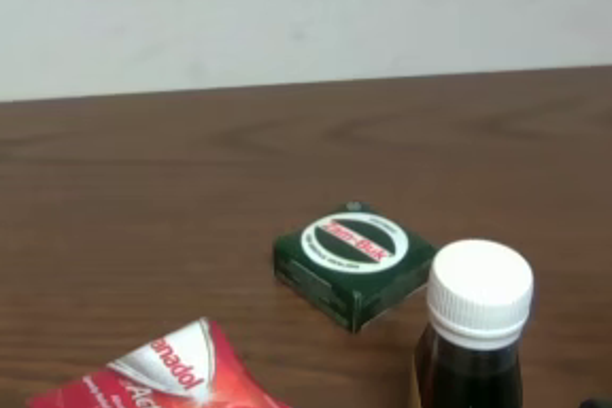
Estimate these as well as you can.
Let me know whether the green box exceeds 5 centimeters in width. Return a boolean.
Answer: true
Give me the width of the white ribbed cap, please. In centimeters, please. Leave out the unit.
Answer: 2.9
